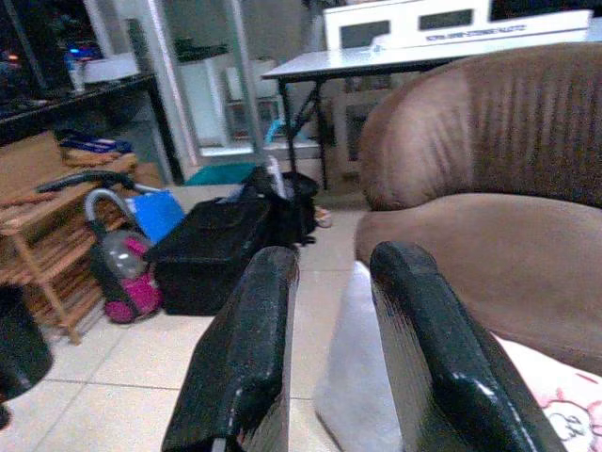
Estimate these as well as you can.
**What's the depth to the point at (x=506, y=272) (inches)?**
That's 29.1 in.

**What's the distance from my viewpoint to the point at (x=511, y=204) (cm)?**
The point at (x=511, y=204) sits about 96.7 cm away.

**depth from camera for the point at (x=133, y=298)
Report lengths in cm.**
The point at (x=133, y=298) sits about 127.8 cm away.

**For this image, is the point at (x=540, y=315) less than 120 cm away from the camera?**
yes

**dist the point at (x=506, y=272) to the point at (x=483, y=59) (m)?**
About 0.639 m apart.

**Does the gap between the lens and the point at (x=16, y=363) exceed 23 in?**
yes

